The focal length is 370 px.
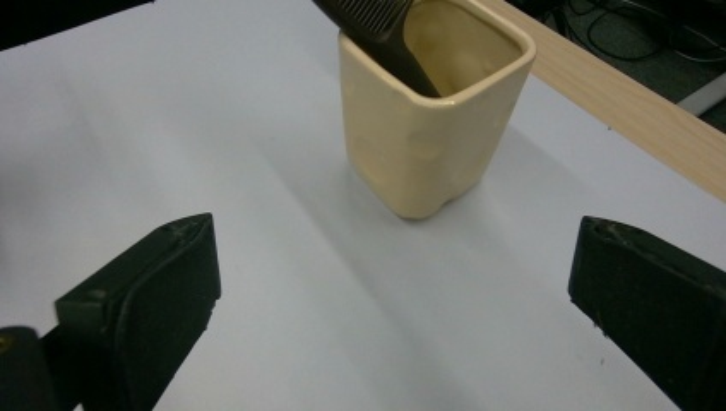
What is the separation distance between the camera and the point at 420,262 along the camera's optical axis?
0.24 meters

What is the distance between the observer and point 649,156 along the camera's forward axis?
28.2 cm

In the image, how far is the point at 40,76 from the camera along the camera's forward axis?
0.34m

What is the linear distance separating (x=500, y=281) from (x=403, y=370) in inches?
3.23

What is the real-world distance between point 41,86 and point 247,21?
198mm

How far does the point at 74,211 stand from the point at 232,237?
0.397 ft

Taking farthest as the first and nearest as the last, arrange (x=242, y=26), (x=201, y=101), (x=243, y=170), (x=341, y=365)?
(x=242, y=26)
(x=201, y=101)
(x=243, y=170)
(x=341, y=365)

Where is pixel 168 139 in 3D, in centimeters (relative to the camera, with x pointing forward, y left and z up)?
(30.3, 15.8, 5.3)

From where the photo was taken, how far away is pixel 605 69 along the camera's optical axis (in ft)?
1.21

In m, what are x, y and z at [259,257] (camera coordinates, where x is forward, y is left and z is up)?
(0.246, 0.068, -0.035)

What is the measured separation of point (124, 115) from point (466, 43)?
28.5cm

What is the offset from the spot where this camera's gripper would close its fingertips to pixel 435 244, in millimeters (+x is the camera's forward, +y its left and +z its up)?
(135, -40, -19)

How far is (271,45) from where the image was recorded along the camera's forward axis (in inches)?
14.34

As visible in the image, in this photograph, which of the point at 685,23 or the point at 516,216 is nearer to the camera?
the point at 516,216

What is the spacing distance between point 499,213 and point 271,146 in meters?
0.18

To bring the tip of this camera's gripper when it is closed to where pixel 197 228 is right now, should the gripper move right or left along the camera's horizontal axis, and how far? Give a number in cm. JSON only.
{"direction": "left", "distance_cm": 4.1}

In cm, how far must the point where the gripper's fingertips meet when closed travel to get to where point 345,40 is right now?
11.9

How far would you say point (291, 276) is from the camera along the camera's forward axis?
9.37 inches

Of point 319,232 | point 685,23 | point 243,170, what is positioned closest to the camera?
point 319,232

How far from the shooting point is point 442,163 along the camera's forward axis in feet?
0.66

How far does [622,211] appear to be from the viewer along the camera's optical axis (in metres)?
0.26

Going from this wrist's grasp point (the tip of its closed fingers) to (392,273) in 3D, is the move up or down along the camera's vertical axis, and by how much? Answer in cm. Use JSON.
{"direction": "down", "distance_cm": 3.7}

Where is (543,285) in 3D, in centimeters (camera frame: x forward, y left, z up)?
(23.2, -11.3, -5.0)

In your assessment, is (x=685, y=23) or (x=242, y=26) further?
(x=685, y=23)

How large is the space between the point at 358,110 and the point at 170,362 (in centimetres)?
16.7

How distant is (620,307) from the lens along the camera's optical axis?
0.263ft
